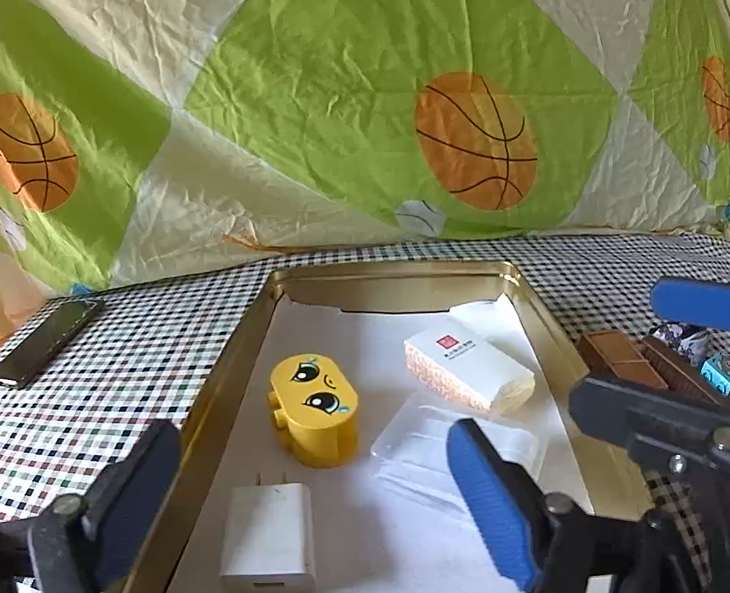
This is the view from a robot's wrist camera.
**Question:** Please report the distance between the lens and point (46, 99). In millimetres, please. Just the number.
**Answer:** 282

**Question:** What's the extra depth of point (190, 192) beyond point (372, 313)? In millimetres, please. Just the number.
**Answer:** 62

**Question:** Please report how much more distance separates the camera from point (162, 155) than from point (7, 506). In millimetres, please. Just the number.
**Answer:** 223

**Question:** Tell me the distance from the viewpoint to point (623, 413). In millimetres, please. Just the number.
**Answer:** 81

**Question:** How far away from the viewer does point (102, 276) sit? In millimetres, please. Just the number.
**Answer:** 383

